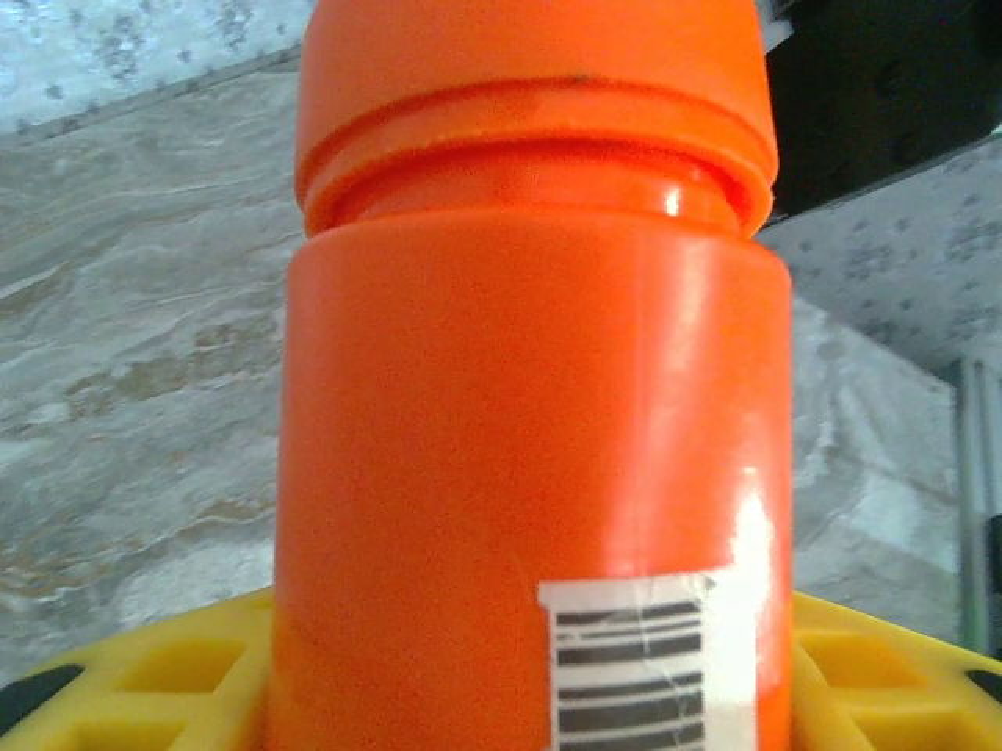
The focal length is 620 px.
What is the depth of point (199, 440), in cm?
32.4
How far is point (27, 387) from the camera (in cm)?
31.5
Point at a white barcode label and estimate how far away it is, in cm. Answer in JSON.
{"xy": [652, 653], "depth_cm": 4.7}
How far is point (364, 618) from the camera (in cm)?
4.9
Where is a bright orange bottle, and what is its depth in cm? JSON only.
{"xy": [534, 476], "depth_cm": 4.6}
